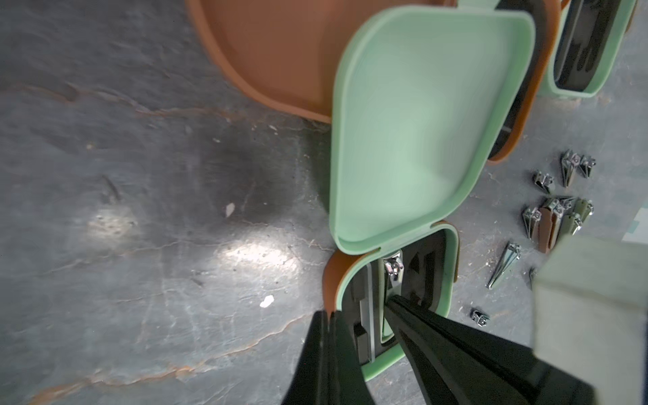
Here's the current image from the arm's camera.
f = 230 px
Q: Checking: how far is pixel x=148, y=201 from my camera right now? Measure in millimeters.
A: 95 mm from the camera.
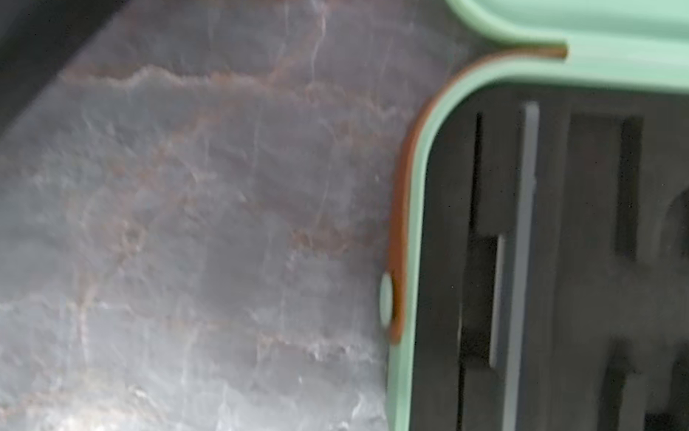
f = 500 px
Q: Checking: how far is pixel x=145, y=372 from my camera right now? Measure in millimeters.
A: 129 mm from the camera.
